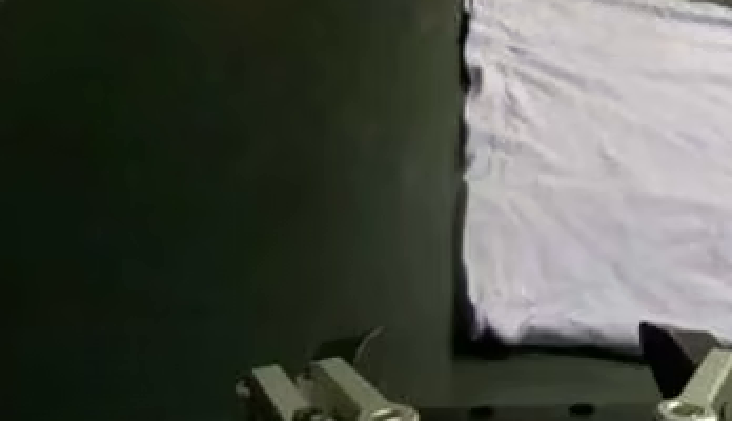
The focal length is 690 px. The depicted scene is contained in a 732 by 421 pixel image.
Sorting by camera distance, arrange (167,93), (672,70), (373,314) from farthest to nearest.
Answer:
(672,70) → (167,93) → (373,314)

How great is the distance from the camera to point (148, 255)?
29.2 centimetres

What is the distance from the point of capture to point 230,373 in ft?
0.821

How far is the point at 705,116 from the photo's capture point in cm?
40.8

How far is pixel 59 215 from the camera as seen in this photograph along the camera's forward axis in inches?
12.07

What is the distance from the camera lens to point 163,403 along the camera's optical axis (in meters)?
0.241

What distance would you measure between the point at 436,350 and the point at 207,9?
0.298m

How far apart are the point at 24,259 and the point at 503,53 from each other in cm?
29.5

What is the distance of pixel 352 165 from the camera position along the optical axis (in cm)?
34.8

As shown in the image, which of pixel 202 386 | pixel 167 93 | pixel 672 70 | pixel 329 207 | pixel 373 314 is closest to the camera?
pixel 202 386

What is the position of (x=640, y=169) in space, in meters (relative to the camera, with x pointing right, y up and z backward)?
(0.149, 0.022, -0.357)

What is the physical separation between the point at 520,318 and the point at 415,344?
0.138ft

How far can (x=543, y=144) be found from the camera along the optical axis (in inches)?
14.47

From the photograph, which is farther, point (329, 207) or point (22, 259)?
point (329, 207)

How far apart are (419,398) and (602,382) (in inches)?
2.75

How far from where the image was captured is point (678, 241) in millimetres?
310

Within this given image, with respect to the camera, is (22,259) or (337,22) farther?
(337,22)

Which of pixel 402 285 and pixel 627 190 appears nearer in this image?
pixel 402 285

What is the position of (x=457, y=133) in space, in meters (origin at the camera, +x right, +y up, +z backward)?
(0.051, 0.042, -0.377)

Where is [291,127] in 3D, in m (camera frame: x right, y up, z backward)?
(-0.037, 0.043, -0.369)

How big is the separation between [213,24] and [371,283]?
9.25 inches

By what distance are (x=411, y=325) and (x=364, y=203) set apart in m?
0.075

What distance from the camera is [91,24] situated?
43.3 centimetres
